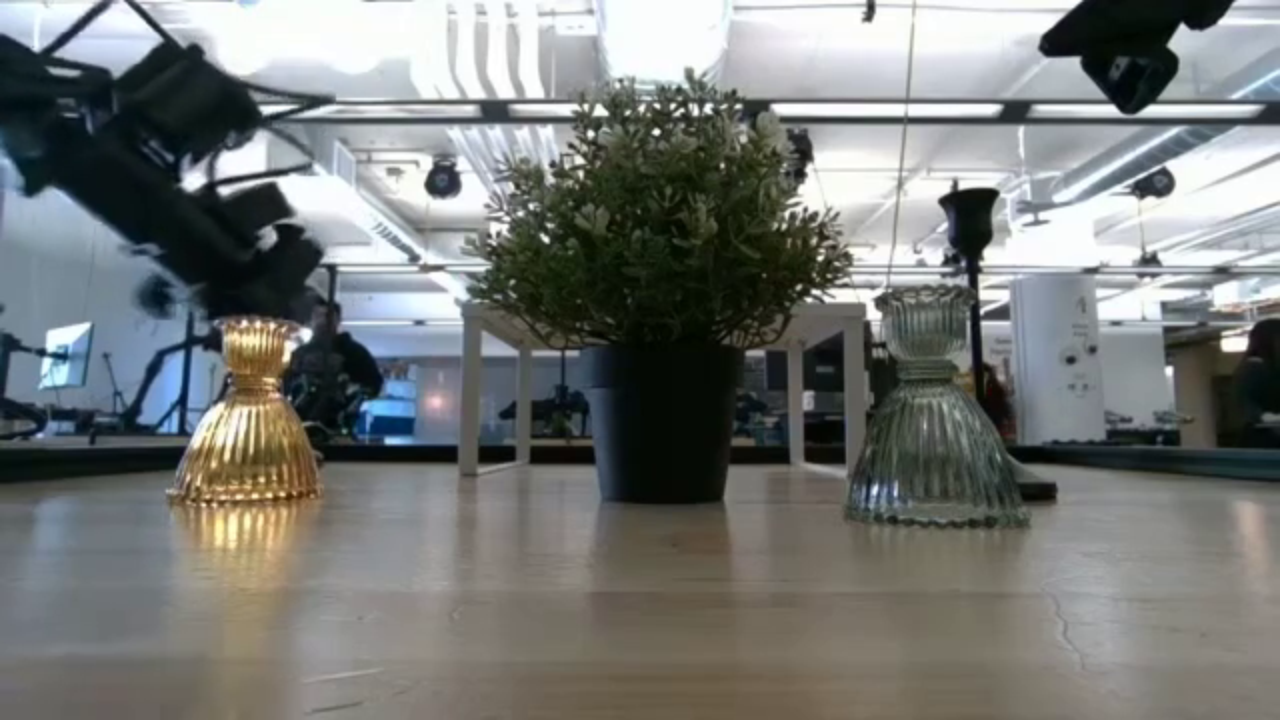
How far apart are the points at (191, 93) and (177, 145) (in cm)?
3.8
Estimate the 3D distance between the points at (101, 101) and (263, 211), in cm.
11.7
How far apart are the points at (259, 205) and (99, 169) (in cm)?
10.6
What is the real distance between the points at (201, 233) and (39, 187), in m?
0.089
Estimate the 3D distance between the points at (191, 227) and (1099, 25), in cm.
62.0
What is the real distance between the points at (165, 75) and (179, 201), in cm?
8.7
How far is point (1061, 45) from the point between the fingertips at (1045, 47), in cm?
1.0
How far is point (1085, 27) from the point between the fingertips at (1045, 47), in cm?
2.2
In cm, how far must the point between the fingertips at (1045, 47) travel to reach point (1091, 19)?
2.7
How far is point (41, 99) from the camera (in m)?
0.410
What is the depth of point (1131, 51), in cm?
42.2
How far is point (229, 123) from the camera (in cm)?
48.2
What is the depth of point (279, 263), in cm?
46.4
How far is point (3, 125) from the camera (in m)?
0.404
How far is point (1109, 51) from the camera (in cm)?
42.1
